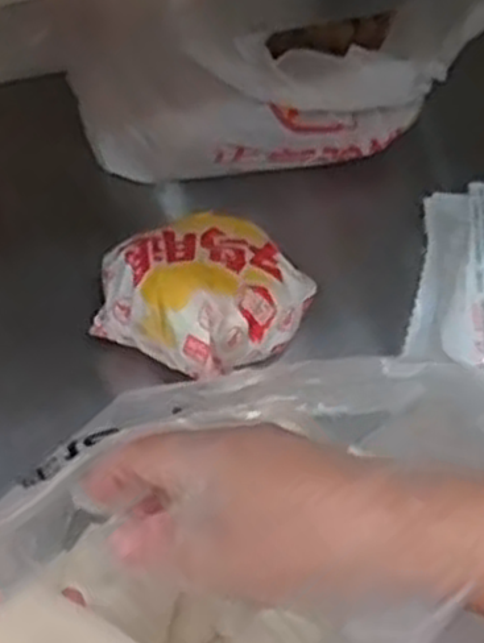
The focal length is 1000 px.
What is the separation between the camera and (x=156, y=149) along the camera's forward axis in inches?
25.04

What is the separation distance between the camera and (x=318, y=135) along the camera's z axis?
0.635m

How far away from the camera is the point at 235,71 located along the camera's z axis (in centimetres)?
59.7

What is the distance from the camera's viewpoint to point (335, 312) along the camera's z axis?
71.3cm

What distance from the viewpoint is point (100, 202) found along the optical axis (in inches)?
27.73

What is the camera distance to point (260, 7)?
22.67 inches

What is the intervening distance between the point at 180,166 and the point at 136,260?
0.107 meters

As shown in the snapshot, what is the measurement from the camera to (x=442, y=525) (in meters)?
0.325

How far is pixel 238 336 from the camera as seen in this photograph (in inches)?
21.37

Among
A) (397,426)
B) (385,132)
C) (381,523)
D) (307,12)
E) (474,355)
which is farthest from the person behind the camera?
(385,132)

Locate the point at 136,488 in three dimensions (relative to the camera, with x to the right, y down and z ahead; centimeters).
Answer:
(-4.2, 6.6, 39.2)

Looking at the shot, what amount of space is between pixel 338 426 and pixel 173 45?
1.010 feet

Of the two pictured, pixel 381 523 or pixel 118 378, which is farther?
pixel 118 378

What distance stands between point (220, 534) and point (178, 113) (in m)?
0.338

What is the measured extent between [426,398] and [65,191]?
0.425 meters

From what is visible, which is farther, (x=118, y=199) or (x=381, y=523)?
(x=118, y=199)

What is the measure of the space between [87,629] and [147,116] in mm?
365

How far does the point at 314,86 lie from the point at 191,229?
0.111 meters

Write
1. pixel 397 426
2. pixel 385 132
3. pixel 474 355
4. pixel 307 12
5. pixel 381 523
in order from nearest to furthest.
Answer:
1. pixel 381 523
2. pixel 397 426
3. pixel 474 355
4. pixel 307 12
5. pixel 385 132

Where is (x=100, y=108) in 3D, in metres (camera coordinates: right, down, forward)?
(-0.090, -0.135, 0.637)

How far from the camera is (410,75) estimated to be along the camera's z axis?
1.939 feet

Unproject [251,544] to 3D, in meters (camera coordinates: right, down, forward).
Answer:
(0.003, 0.077, 0.341)

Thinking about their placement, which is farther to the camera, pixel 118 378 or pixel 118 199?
pixel 118 199
